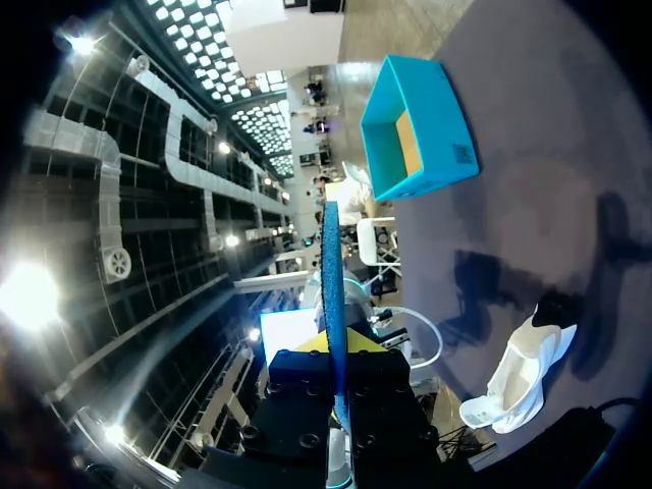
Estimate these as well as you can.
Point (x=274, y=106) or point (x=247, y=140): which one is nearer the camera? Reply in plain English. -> Point (x=274, y=106), I think.
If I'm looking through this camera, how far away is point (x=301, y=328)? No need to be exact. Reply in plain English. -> Depth: 1.9 meters.
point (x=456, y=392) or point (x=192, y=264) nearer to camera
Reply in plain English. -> Point (x=456, y=392) sits closer.
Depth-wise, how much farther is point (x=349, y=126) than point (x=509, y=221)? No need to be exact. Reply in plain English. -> 4.0 meters, approximately.
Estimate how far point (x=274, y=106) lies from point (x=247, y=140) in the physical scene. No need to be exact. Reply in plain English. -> Best guess: 1.8 meters.
